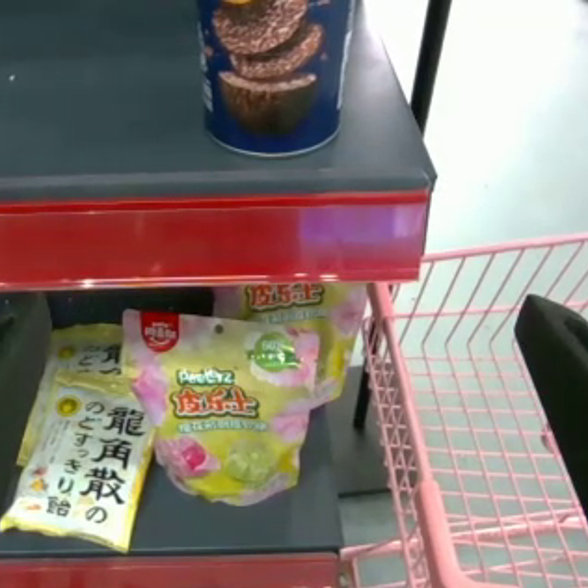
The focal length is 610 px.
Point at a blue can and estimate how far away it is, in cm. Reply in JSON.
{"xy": [270, 40], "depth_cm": 24.0}
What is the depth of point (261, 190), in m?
0.266
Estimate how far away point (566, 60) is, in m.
2.359
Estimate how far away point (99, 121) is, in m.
0.305
